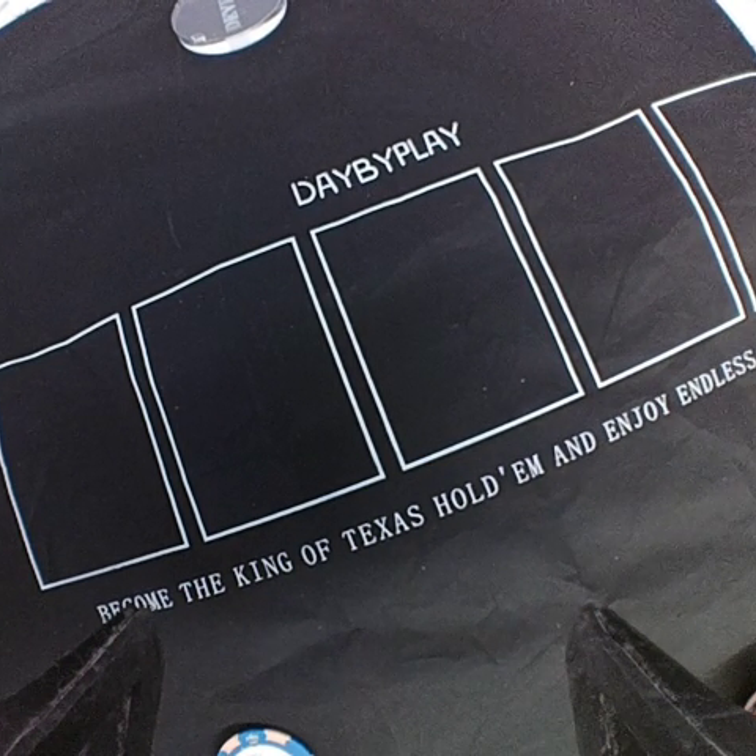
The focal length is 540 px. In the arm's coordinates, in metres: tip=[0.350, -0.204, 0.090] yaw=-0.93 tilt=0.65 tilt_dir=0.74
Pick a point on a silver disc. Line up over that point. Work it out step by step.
Silver disc: pixel (213, 27)
Going straight down, the gripper lands at: (384, 572)
Gap right in the image ≈ -0.080 m
Gap up in the image ≈ 0.241 m
Image right, in the arm's axes = (cos(yaw), sin(yaw)) = (cos(-0.93), sin(-0.93)) = (0.598, -0.802)
Image up, in the arm's axes = (-sin(yaw), cos(yaw)) = (0.802, 0.598)
Move = gap right × image right + gap up × image up = -0.080 × (0.598, -0.802) + 0.241 × (0.802, 0.598) = (0.145, 0.208) m
New position = tip + move = (0.350, -0.204) + (0.145, 0.208) = (0.495, 0.004) m
Distance to move = √(0.145² + 0.208²) = 0.254 m
Lined up to begin with (within 0.02 m)? 0.254 ≥ 0.02, so no
